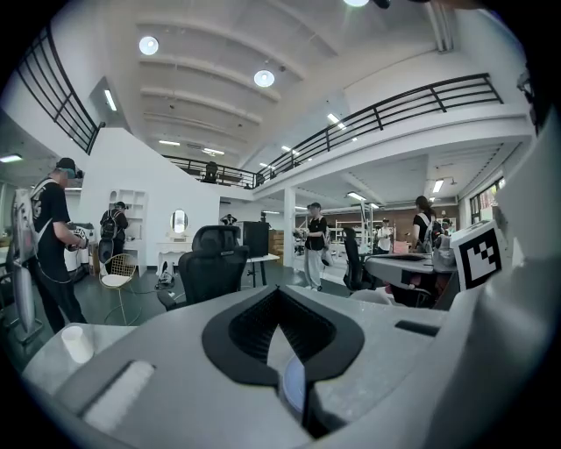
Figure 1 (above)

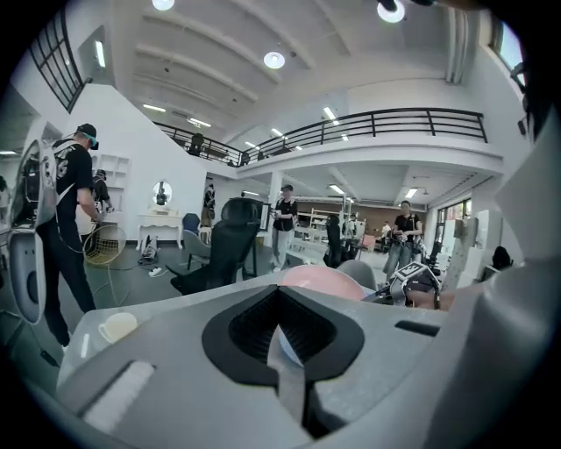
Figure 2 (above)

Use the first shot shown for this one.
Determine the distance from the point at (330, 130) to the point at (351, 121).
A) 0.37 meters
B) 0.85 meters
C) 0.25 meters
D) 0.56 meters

D)

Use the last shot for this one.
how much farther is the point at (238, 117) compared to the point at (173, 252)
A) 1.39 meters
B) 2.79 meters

B)

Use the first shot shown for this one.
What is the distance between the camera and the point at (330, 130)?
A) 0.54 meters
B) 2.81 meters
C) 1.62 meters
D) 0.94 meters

B)

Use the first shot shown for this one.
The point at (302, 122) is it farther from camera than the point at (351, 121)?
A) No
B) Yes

B)

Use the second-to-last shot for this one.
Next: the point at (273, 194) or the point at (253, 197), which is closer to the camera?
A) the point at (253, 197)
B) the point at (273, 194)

B)

